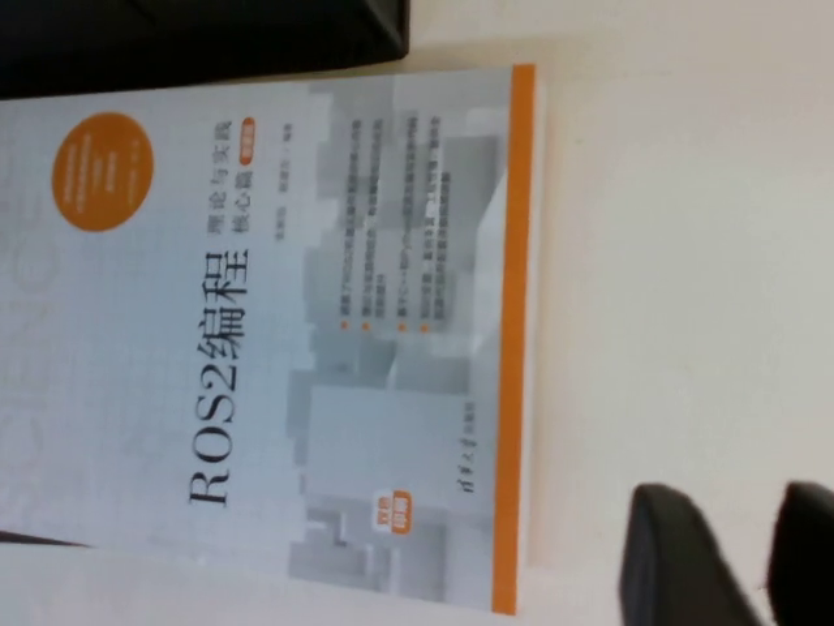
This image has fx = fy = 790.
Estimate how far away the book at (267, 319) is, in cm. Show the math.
Actual span ≈ 14.7 cm
Edges: (267, 84), (267, 571)
Span in the image = 571 - 84 = 487 px
Distance = focal length · actual span / span in the image = 790 · 14.7 / 487 = 23.8 cm
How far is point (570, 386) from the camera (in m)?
0.241
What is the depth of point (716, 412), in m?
0.228
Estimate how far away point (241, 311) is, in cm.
24.1
